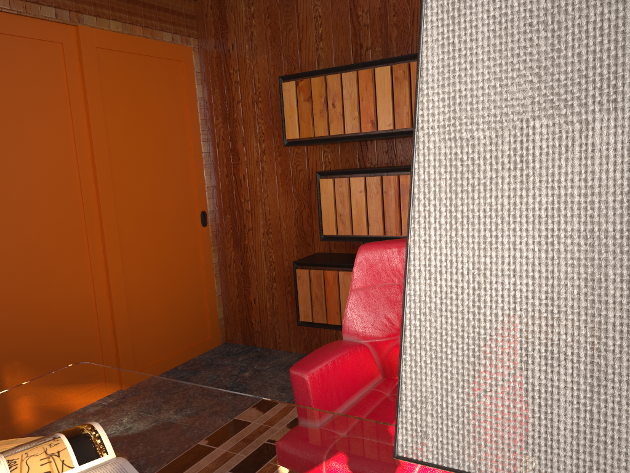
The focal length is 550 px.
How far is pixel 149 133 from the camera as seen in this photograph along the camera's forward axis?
3361 mm

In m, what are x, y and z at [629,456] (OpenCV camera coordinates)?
(0.15, 0.10, 0.26)

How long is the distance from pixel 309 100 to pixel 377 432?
2075mm

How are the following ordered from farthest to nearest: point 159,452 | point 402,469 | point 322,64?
point 322,64 > point 159,452 > point 402,469

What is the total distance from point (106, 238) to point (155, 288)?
493mm

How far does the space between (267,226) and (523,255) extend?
11.1 ft

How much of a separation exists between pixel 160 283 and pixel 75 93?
1228mm

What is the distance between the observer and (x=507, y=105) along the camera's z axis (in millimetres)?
275

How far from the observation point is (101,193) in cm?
306

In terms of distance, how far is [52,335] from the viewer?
286 cm

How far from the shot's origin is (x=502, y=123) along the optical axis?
0.28 metres

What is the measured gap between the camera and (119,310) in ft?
10.4

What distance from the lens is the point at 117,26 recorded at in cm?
313

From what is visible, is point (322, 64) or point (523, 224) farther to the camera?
point (322, 64)

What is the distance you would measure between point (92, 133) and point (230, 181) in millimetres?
992

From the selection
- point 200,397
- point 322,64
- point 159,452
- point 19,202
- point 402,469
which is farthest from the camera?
point 322,64

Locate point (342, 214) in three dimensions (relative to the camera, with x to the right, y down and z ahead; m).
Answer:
(0.15, -0.12, 2.96)

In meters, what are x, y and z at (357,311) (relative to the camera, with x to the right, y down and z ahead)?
(0.15, 0.27, 1.94)

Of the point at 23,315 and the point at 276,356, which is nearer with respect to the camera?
the point at 23,315

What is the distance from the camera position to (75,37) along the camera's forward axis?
2.94 m

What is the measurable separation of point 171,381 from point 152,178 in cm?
199

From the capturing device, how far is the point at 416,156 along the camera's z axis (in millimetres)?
302

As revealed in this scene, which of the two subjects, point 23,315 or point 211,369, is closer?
point 23,315
